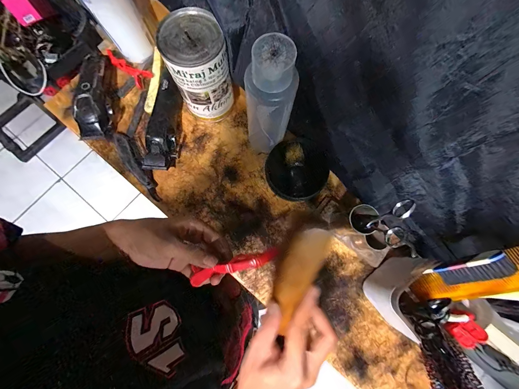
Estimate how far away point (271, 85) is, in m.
0.295
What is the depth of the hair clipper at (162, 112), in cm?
39.7
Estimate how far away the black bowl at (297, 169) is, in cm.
37.7
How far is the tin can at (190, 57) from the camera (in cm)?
36.0
